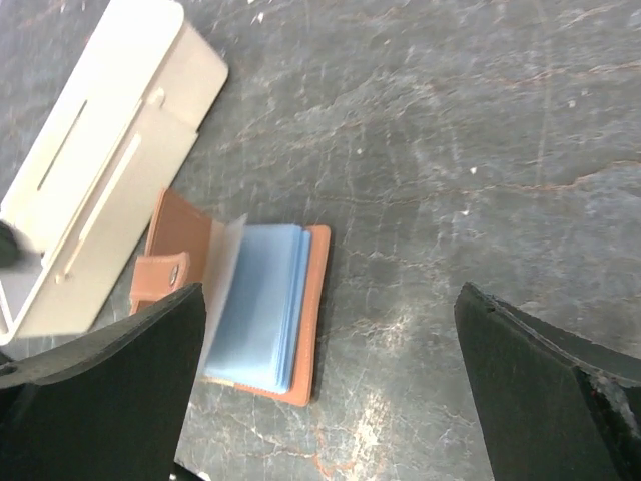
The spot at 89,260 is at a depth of 32.4 centimetres.
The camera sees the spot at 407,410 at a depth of 22.1 centimetres.
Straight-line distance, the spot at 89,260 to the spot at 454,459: 27.8 centimetres.
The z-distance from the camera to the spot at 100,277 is 33.8 centimetres.
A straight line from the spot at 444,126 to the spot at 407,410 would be 15.7 centimetres long.
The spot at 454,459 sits 20.5 centimetres from the camera.
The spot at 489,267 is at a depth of 21.6 centimetres.
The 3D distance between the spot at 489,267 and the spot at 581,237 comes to 4.4 centimetres.
